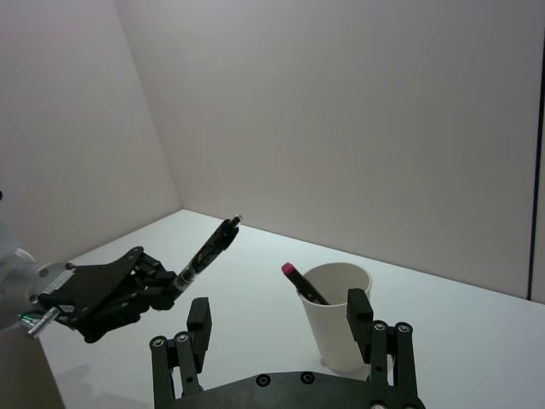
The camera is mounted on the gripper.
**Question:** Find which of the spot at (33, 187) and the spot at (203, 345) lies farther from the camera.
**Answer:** the spot at (33, 187)

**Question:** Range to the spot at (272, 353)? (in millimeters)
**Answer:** approximately 472 mm

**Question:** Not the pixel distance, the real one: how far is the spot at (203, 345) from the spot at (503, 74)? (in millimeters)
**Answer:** approximately 422 mm

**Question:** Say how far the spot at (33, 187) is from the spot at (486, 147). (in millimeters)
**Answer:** approximately 944 mm

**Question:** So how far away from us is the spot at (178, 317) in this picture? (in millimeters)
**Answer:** approximately 593 mm

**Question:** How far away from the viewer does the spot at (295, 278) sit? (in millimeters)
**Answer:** approximately 379 mm

